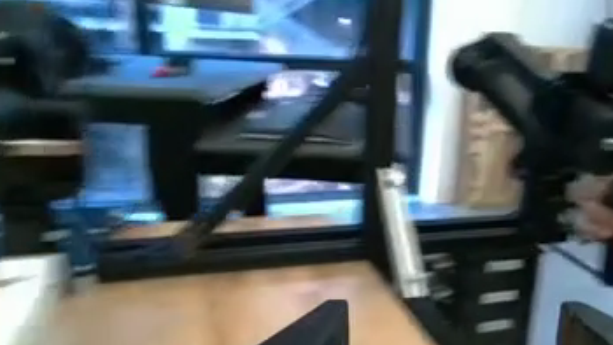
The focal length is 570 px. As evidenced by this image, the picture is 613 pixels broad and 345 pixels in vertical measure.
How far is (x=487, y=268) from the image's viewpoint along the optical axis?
69.9 centimetres

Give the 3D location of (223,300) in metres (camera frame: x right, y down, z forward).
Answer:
(-0.081, 0.129, 0.578)

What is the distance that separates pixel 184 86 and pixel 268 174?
449 mm

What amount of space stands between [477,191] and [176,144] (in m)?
2.974

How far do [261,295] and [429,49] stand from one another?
314.4 centimetres

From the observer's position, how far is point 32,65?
53.4 cm

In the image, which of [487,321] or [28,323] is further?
[487,321]

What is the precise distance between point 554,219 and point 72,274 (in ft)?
1.903

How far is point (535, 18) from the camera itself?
3.304 metres

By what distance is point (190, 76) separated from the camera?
3.758 feet

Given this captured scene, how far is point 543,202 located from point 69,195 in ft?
1.832

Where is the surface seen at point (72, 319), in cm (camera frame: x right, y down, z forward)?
(-20.8, 13.5, 54.1)

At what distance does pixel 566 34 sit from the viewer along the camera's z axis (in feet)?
10.759

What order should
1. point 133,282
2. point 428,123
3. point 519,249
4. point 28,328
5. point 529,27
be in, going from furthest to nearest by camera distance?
point 428,123 > point 529,27 > point 519,249 > point 133,282 > point 28,328

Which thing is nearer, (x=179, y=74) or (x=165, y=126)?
(x=165, y=126)

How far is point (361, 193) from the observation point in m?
0.667

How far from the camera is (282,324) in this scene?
530 millimetres

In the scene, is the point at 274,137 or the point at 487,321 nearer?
the point at 487,321

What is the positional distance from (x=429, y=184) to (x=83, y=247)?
10.678 feet

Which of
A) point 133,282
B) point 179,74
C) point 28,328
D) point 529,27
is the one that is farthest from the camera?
point 529,27

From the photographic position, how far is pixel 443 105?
3.566m

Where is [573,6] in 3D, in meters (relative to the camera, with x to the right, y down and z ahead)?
(1.579, -0.991, 3.235)

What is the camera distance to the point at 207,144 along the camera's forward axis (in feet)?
3.262
